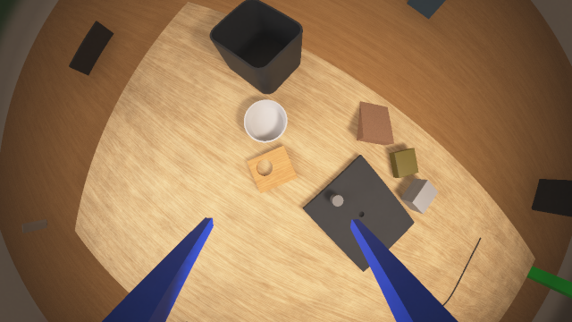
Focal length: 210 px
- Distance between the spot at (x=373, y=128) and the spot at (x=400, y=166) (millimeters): 91 millimetres
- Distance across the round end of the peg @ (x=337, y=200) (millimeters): 20 millimetres
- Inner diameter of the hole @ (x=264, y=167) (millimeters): 30 millimetres
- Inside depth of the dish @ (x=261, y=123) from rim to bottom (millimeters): 24 millimetres
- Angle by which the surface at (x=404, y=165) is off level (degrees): 0 deg
